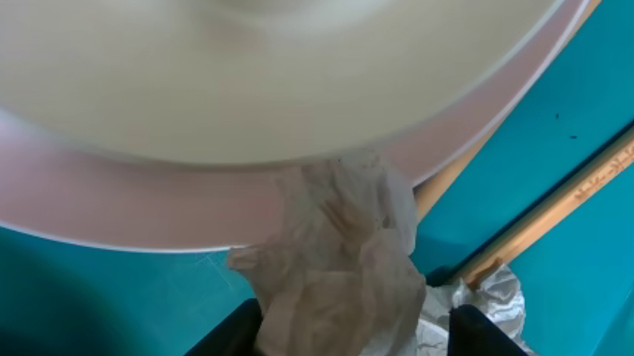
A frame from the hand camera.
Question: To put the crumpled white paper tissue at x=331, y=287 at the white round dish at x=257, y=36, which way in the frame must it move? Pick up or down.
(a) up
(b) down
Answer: a

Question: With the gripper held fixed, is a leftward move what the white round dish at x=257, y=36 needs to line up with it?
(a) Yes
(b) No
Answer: b

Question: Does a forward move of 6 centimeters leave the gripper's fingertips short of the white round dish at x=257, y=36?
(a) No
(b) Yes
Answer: a

